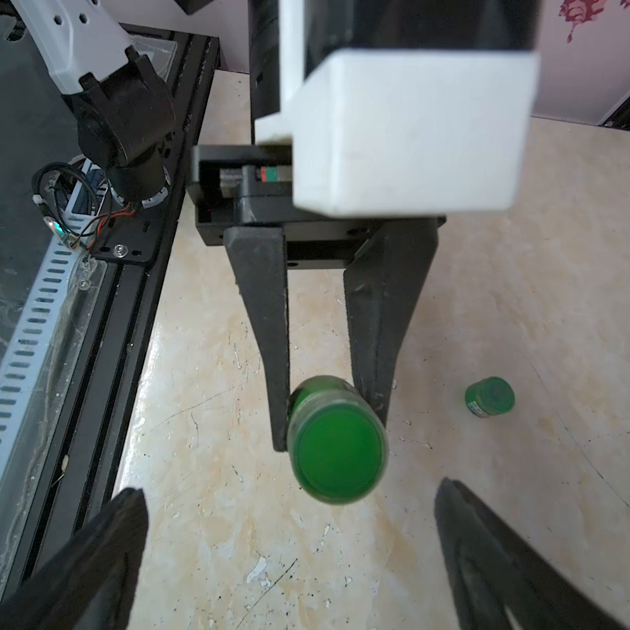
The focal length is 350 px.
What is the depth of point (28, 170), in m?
0.442
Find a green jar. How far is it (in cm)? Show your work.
Location: (338, 449)
Endpoints: (287, 439), (386, 439)
Size in pixels = 386 - 287 = 99 px
Real size ~ 3.2 cm
Distance = focal length * real size / size in pixels = 350 * 3.2 / 99 = 11.3 cm
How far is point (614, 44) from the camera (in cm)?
55.7
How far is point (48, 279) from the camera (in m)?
0.386
